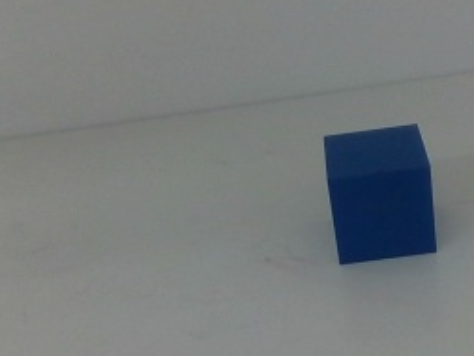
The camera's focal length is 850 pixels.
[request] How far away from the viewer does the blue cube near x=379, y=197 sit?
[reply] 41.5 cm.
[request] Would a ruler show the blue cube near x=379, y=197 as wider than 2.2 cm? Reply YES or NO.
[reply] YES.
